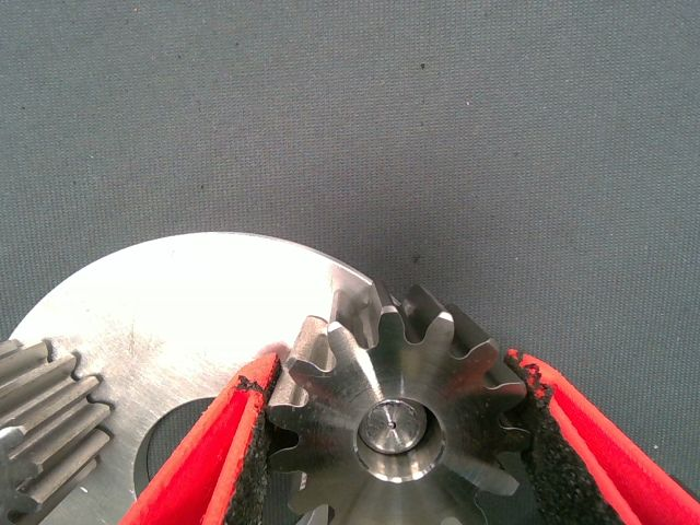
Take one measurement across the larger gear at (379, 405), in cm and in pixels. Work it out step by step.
Real size ≈ 4.5 cm
Edge pixels: (269, 405), (514, 405)
Apparent size = 514 - 269 = 245 px
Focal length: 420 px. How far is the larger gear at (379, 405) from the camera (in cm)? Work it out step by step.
Depth = focal length × real size / apparent size = 420 × 4.5 / 245 = 7.7 cm
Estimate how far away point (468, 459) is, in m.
0.08
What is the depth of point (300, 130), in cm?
10.6
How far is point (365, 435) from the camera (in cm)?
8.1
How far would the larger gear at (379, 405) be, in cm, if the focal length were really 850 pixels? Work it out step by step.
Depth = focal length × real size / apparent size = 850 × 4.5 / 245 = 15.6 cm
